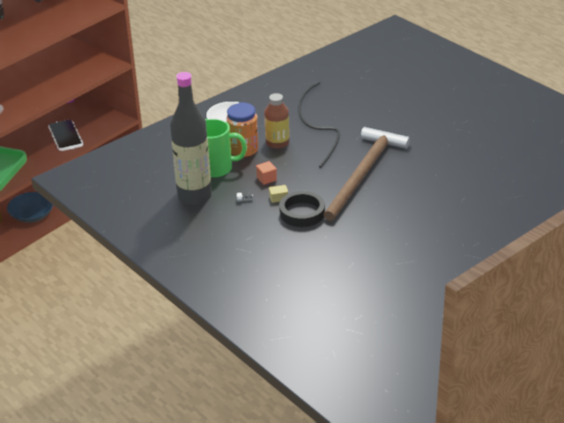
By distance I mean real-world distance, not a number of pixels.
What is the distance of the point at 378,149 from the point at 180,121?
19.26 inches

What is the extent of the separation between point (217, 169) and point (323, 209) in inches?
11.17

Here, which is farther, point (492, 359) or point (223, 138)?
point (223, 138)

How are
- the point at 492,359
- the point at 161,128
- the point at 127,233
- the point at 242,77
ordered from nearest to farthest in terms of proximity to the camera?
the point at 492,359 → the point at 127,233 → the point at 161,128 → the point at 242,77

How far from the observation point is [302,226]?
2485 millimetres

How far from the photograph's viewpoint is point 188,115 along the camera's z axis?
2.440 m

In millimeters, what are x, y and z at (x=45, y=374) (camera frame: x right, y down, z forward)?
(-622, 430, 3090)

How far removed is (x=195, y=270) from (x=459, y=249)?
542 mm

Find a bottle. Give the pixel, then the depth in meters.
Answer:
(189, 146), 2.469 meters

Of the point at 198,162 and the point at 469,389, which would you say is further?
the point at 198,162

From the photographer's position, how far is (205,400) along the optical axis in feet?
9.840

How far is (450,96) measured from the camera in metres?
2.891

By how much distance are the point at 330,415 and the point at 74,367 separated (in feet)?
4.047

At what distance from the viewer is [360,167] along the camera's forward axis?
2.611 meters

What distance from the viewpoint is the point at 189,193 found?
2543 mm

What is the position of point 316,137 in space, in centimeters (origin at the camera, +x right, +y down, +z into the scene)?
(8.2, -17.3, 275.9)

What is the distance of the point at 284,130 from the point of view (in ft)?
8.878

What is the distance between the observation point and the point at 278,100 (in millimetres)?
2667
